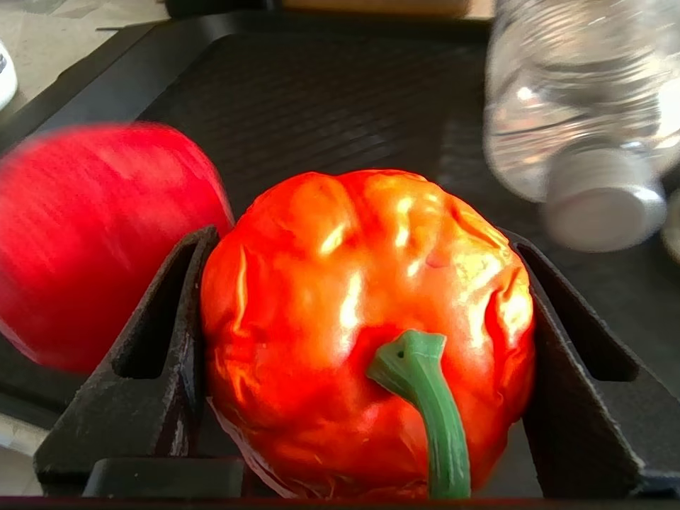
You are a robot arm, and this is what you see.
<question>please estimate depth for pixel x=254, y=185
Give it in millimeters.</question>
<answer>238</answer>
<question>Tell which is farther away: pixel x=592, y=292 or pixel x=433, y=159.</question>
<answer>pixel x=433, y=159</answer>
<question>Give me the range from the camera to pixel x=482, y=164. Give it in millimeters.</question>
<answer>237</answer>
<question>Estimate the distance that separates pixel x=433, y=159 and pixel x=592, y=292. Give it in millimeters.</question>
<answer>102</answer>
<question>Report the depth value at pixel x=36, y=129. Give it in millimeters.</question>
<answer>239</answer>
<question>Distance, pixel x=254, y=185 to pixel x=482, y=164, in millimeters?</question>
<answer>119</answer>
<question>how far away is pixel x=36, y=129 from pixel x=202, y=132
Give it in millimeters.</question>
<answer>89</answer>
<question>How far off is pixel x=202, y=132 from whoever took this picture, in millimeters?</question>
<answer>271</answer>
